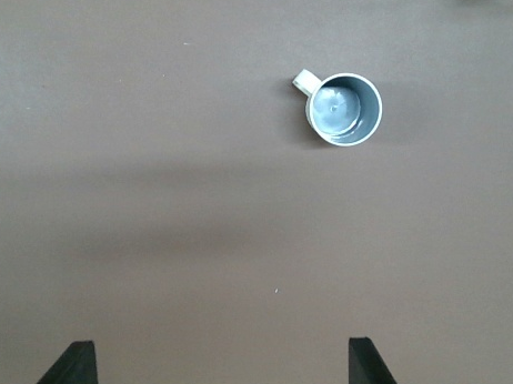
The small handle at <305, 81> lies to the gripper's right.
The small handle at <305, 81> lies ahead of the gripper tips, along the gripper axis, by 16.1 in.
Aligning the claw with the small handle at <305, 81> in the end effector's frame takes 3.3 in to the right and 6.0 in up.
